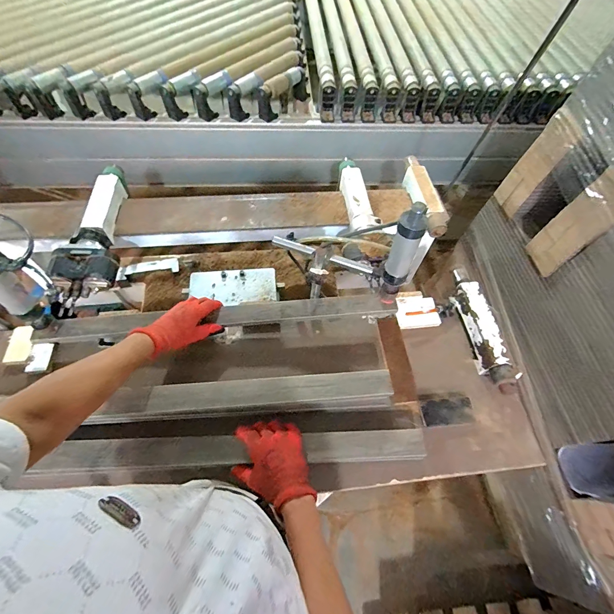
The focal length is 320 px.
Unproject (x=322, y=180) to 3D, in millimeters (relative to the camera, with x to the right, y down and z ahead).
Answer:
(67, -563, 1438)

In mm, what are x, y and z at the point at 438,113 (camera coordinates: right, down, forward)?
(524, -771, 1290)

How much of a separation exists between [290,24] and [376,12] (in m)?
0.466

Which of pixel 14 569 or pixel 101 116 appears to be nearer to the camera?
pixel 14 569

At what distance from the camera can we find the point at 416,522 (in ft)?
4.205

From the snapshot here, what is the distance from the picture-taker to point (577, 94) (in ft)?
2.845

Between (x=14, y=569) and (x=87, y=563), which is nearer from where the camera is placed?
(x=14, y=569)

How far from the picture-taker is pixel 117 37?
121.1 centimetres

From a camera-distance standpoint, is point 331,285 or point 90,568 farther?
point 331,285

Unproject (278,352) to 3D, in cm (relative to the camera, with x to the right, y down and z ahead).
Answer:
(-6.5, 10.5, 74.3)

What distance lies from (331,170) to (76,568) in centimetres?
145.9

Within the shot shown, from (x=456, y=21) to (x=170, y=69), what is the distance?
1.399 meters

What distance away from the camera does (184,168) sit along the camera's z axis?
1.328m

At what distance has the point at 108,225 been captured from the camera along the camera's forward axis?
84.9 cm

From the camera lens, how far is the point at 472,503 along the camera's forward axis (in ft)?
4.358

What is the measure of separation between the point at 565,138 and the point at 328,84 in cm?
76.6

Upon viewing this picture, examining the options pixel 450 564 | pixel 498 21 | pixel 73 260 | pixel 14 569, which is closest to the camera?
pixel 14 569

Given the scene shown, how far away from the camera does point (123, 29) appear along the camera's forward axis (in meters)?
1.248

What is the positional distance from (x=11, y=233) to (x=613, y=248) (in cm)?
157.7

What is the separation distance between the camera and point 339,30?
1.388 metres

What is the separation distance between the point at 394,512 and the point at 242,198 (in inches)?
51.35

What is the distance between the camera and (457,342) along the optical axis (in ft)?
2.458

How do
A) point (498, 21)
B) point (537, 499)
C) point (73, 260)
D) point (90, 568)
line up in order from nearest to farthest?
point (90, 568) < point (73, 260) < point (537, 499) < point (498, 21)
